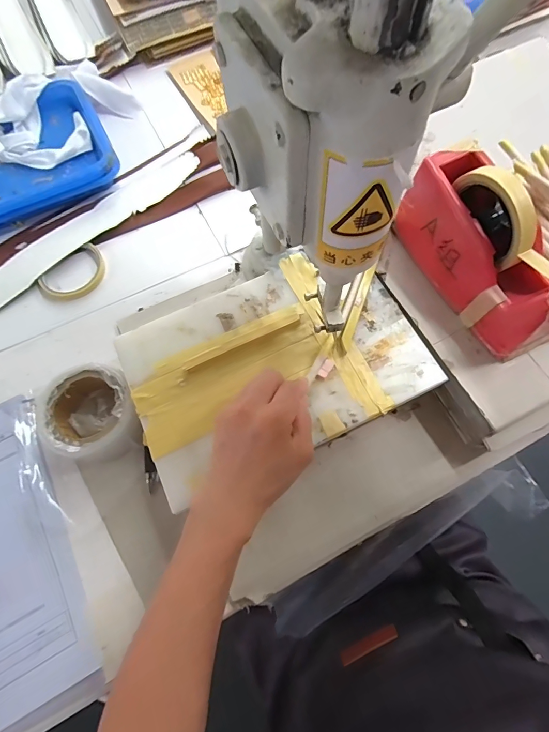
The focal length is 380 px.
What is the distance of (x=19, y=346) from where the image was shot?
47.9 cm

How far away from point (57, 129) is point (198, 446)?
561 millimetres

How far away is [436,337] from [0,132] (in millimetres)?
685

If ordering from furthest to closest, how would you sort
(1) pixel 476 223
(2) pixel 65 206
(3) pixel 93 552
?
(2) pixel 65 206, (3) pixel 93 552, (1) pixel 476 223

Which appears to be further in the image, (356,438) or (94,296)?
(94,296)

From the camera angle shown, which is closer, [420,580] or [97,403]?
[97,403]

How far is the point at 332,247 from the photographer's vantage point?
252mm

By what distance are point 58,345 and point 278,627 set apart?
0.411 metres

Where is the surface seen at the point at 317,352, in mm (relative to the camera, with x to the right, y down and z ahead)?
(45, -14, 402)

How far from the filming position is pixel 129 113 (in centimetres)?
61.2

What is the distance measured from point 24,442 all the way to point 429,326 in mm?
466

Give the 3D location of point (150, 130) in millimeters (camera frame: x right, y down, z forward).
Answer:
(-196, -374, 606)

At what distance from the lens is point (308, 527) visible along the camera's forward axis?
1.300 feet

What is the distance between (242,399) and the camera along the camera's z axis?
1.063ft

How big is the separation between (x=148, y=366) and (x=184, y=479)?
0.121 meters

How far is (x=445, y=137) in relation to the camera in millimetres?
658

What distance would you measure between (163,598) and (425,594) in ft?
1.223

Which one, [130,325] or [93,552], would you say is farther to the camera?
[130,325]

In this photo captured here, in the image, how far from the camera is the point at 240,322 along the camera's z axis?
419 mm

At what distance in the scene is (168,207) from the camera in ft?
1.782

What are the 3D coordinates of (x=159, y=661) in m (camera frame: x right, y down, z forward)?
(-0.084, 0.217, 0.280)

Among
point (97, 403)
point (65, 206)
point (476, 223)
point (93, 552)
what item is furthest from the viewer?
point (65, 206)

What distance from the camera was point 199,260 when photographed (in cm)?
52.6
